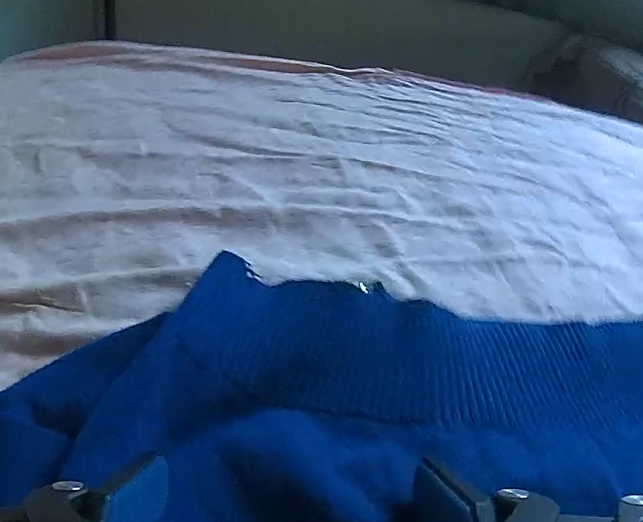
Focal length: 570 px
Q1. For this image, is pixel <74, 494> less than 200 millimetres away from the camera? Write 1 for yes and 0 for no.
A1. 1

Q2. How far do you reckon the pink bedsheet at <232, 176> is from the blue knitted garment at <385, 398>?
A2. 177 millimetres

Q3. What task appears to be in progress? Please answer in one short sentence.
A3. The gripper appears to be handling a piece of clothing, possibly to fold or arrange it.

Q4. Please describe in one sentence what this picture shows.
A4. A blue garment with a ribbed edge lies on a wrinkled, pale sheet, with parts of a gripper visible along the bottom of the picture.

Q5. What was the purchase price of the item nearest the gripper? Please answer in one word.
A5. Unknown

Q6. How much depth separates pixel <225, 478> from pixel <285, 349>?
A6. 43 millimetres

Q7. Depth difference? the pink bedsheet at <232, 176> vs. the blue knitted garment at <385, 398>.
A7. 127 millimetres

